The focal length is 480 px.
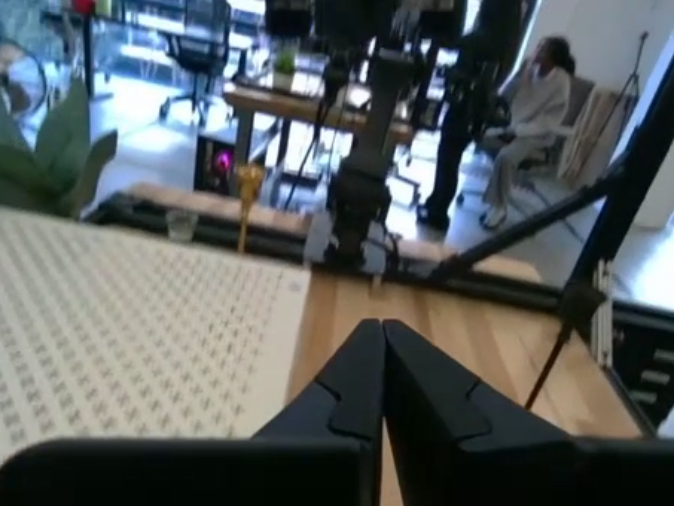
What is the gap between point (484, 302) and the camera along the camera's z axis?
757 millimetres

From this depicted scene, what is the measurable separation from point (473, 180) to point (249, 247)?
3.683 m

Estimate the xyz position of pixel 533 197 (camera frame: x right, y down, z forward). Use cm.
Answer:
(173.0, -49.0, 423.1)

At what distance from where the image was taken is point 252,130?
1.960m

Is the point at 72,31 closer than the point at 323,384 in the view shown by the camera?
No

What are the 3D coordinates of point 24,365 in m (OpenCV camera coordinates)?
(-0.164, 0.059, 0.251)

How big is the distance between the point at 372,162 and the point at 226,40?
3.849 meters

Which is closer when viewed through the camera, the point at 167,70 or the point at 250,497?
the point at 250,497

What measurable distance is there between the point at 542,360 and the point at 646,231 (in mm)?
4307

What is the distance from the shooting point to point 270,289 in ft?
1.200

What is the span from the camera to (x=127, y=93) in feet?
15.819

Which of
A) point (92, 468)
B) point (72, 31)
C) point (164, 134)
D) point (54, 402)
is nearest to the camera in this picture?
point (92, 468)

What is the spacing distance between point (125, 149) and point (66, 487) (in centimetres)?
378.4

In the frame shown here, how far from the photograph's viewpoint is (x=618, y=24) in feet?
13.632

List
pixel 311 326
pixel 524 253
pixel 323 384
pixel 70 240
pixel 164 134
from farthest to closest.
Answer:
pixel 164 134 > pixel 524 253 > pixel 311 326 > pixel 70 240 > pixel 323 384

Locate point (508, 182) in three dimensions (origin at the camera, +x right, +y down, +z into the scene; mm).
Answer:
(1262, -520, 3546)

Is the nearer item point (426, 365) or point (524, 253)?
point (426, 365)

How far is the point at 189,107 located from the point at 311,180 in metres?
2.192

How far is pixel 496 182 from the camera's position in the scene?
11.662 ft

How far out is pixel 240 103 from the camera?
190.4 centimetres

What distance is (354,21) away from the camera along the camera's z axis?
425mm

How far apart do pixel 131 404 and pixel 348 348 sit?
0.646 ft

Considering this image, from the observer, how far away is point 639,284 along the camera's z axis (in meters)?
3.094
